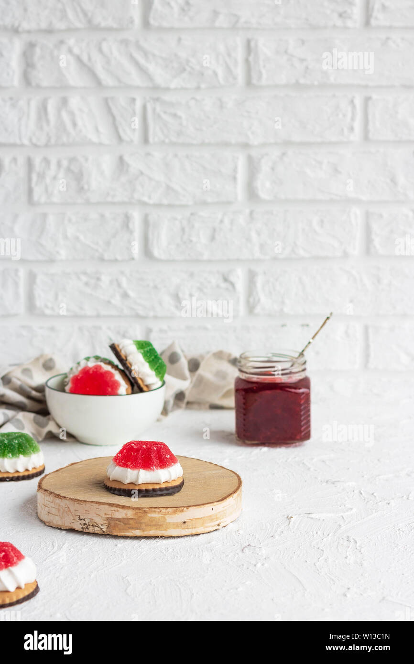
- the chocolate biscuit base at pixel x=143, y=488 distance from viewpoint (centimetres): 82
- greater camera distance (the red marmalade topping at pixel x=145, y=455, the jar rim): jar rim
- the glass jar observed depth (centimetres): 101
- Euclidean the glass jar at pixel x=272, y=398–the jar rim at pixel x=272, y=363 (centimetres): 4
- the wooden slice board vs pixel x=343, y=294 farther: pixel x=343, y=294
